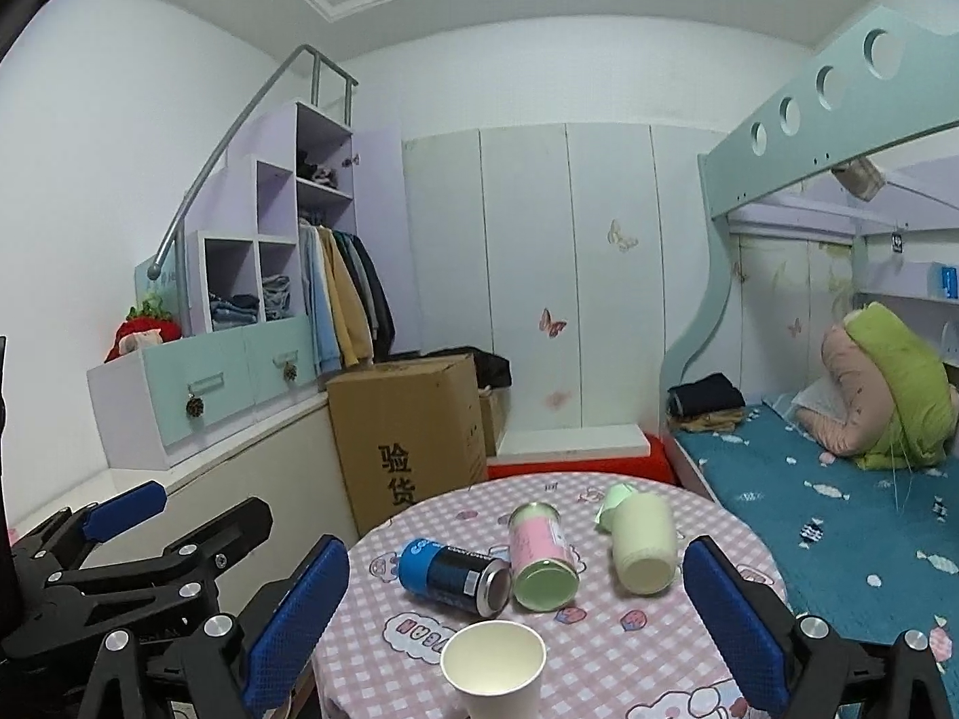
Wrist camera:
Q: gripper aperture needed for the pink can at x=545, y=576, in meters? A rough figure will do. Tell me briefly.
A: In reality, the pink can at x=545, y=576 is 0.06 m wide.
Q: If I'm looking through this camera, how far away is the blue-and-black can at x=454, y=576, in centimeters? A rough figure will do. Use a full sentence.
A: The blue-and-black can at x=454, y=576 has a depth from the camera of 40 cm.
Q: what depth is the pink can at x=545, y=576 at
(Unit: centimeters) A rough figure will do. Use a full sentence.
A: Relative to the camera, the pink can at x=545, y=576 sits at a depth of 40 cm.
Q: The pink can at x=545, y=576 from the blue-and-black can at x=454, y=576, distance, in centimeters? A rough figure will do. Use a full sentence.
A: A straight line from the pink can at x=545, y=576 to the blue-and-black can at x=454, y=576 would be 9 cm long.
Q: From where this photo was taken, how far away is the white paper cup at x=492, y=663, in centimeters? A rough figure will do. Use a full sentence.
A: The white paper cup at x=492, y=663 is at a depth of 29 cm.
